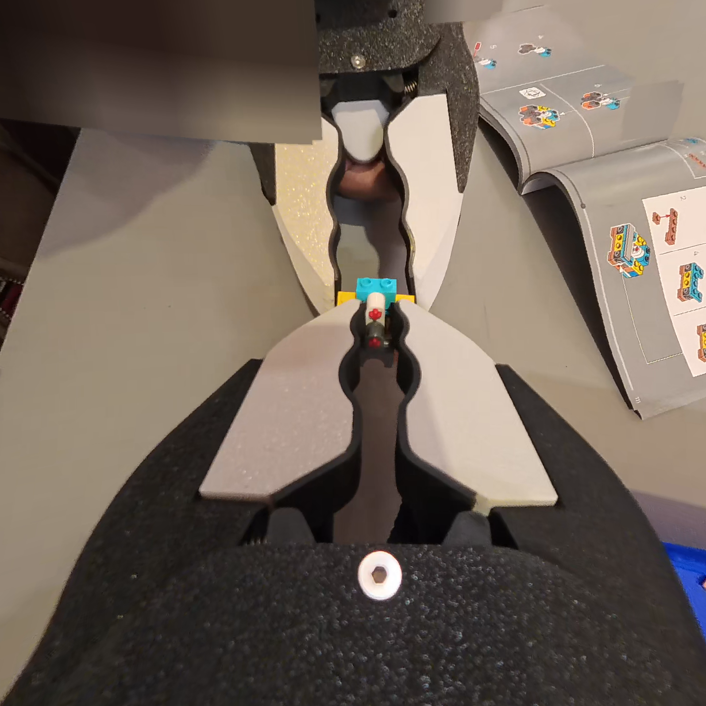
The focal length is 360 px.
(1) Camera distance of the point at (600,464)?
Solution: Estimated at 6.9 cm.
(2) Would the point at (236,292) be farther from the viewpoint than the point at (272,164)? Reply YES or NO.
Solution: YES
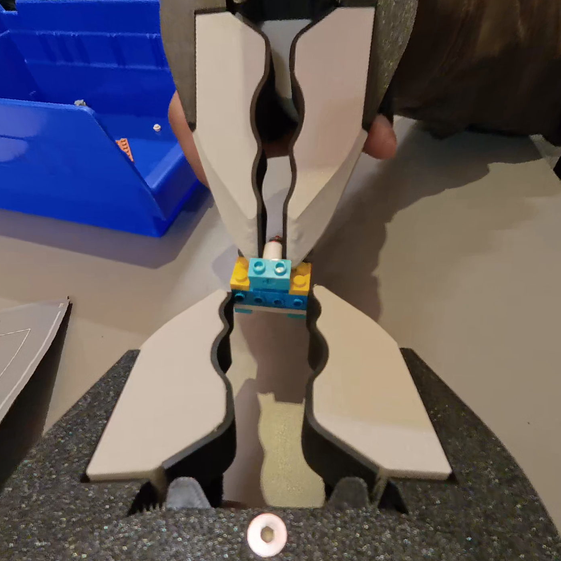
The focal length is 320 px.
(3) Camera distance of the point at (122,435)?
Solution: Estimated at 6.5 cm.
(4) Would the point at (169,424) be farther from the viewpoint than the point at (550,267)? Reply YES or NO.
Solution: NO
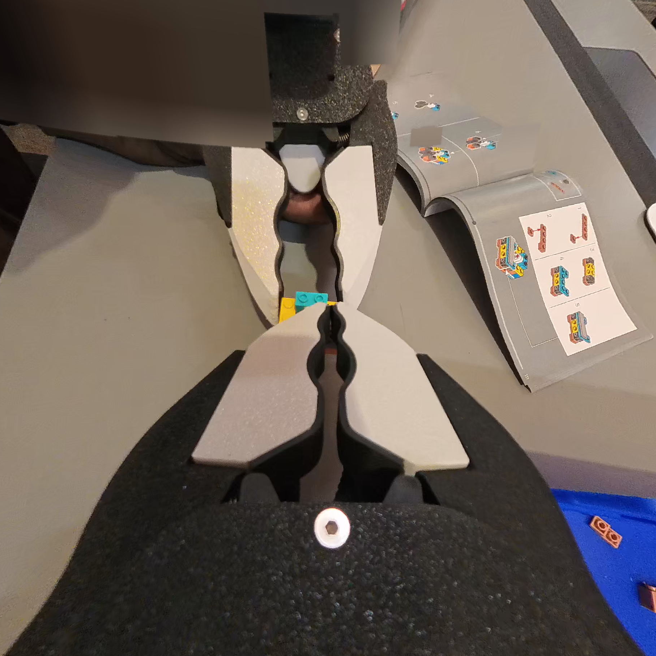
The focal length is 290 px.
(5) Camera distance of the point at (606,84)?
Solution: Estimated at 36.1 cm.
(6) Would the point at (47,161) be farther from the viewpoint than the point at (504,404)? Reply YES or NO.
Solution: YES
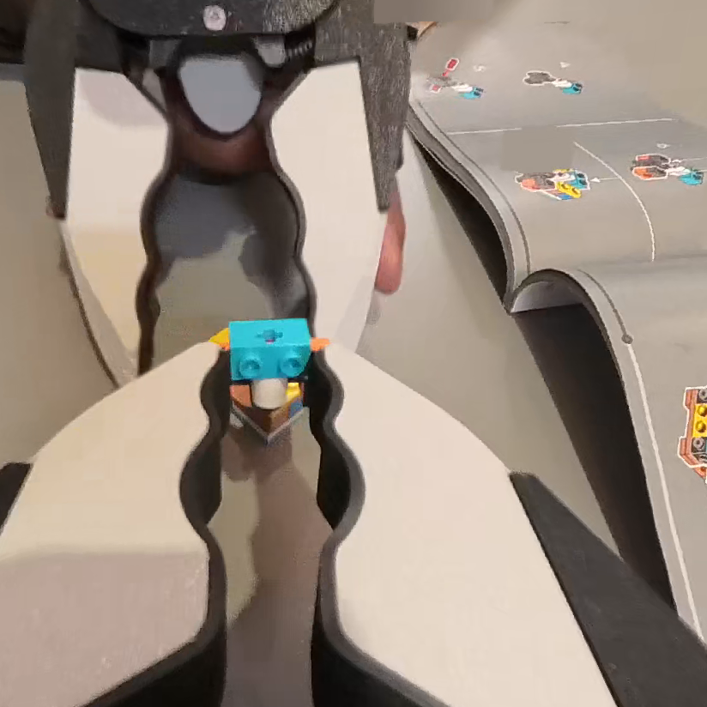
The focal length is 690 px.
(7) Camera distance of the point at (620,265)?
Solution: Estimated at 24.8 cm.
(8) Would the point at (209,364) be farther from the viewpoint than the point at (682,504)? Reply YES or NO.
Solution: NO
